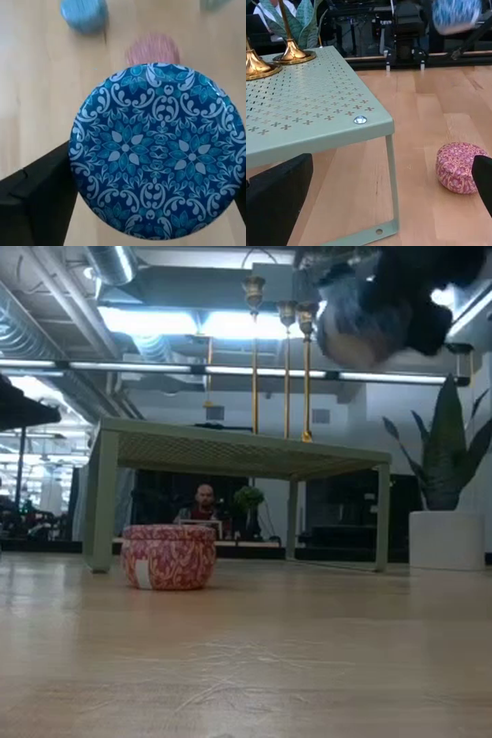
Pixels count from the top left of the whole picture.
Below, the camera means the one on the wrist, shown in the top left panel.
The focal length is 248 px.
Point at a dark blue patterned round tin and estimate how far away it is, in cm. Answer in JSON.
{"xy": [158, 151], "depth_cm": 7.9}
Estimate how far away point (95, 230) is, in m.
0.271
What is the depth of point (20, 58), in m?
0.368
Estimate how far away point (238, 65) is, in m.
0.293
